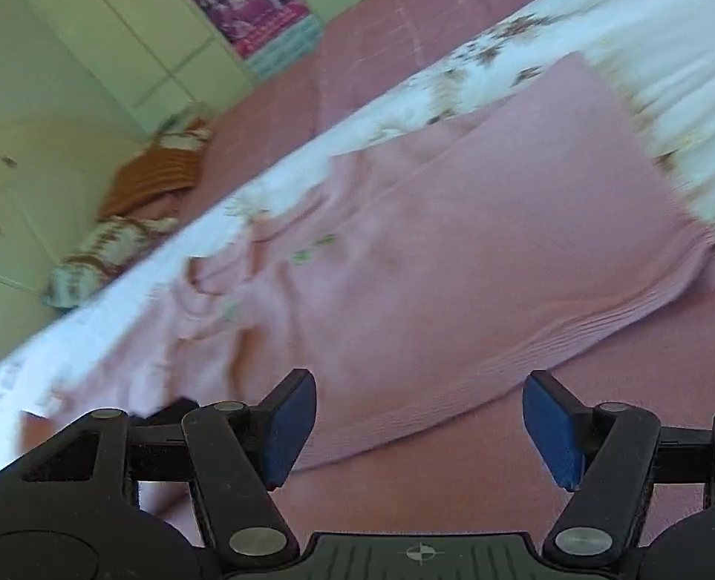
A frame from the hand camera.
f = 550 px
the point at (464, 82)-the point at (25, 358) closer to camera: The point at (464, 82)
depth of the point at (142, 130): 95.6 in
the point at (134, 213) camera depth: 63.6 in
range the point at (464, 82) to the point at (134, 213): 57.3 in
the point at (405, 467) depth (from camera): 8.6 in
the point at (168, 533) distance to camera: 2.4 in
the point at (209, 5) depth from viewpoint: 84.0 in
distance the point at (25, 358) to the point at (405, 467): 24.6 in
